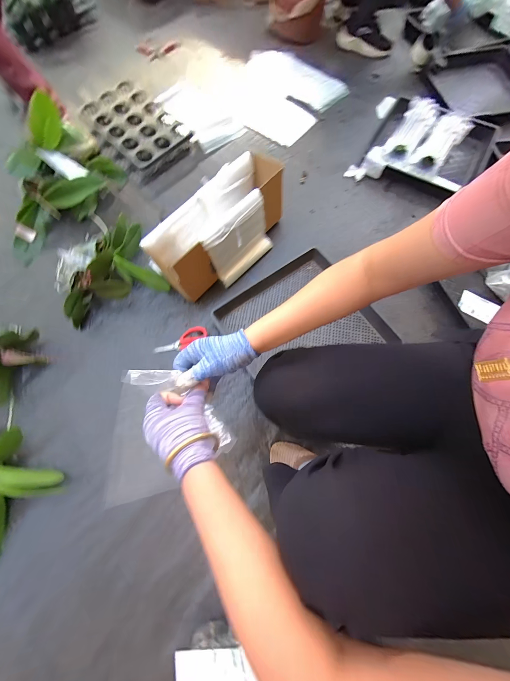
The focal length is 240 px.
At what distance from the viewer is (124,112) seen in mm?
976

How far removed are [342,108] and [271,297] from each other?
3.036 ft

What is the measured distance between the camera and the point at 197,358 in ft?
1.193

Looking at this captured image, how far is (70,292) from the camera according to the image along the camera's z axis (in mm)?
698

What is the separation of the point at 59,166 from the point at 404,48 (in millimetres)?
1470

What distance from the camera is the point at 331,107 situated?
3.350ft

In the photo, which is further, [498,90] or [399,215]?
[498,90]

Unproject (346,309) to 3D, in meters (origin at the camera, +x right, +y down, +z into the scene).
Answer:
(0.141, -0.048, 0.363)

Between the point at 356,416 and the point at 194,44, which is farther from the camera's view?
the point at 194,44

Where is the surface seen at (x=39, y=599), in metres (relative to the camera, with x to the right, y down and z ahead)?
(-0.476, 0.570, 0.521)

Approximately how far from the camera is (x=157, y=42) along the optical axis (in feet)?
4.215

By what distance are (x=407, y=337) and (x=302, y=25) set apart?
1507 mm

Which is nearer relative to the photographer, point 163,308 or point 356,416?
point 356,416

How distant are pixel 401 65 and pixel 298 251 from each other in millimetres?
997

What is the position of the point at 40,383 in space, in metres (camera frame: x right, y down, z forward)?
(-0.632, 0.127, 0.696)

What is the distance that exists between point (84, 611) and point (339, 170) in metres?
1.494

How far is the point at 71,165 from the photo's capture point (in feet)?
2.642

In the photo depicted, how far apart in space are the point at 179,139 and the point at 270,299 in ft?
2.490

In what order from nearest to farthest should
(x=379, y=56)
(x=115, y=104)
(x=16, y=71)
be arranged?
(x=16, y=71)
(x=115, y=104)
(x=379, y=56)

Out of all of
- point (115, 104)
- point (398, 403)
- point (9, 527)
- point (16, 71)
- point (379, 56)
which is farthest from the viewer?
point (379, 56)

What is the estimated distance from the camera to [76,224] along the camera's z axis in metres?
0.892

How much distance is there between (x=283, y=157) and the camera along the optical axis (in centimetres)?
94.1

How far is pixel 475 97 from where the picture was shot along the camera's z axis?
3.461 feet
